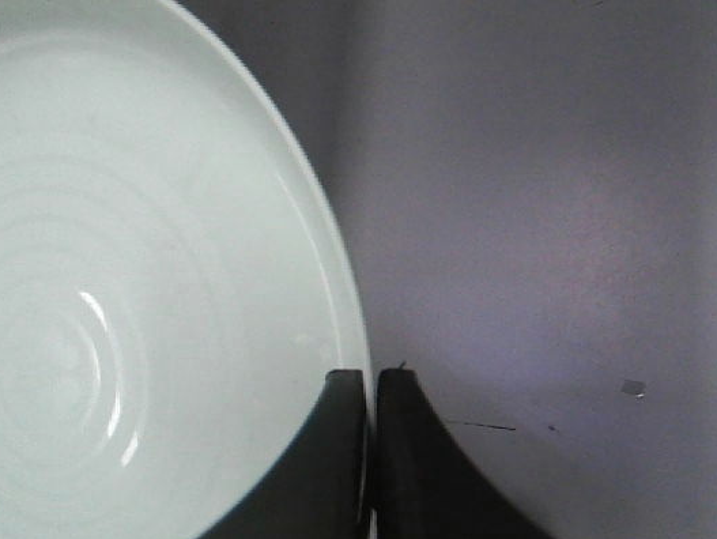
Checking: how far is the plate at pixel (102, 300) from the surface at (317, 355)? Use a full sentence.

A straight line from the plate at pixel (102, 300) to the surface at (317, 355) would be 0.053 meters long.

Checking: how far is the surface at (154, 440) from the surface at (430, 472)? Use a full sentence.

A straight line from the surface at (154, 440) to the surface at (430, 472) would be 0.085 meters long.

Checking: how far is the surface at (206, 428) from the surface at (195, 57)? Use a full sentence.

A straight line from the surface at (206, 428) to the surface at (195, 57) would be 0.078 meters long.

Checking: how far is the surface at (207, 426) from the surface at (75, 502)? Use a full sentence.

A straight line from the surface at (207, 426) to the surface at (75, 502) would be 0.038 meters long.

